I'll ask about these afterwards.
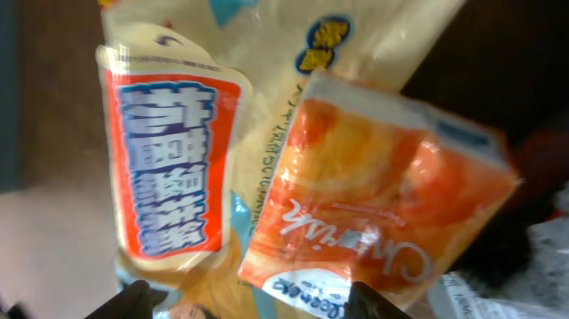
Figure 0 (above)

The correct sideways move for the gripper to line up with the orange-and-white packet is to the right.
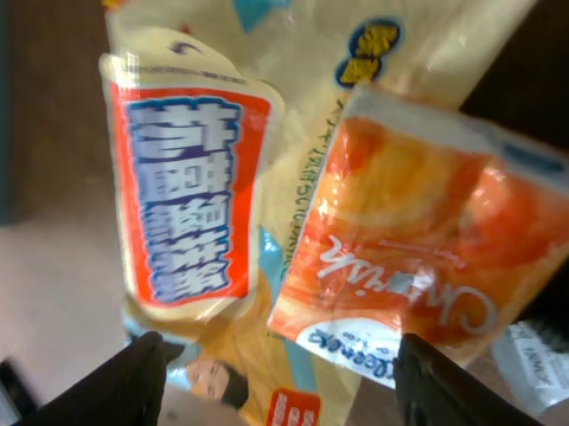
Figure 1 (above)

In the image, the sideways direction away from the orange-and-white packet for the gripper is left.
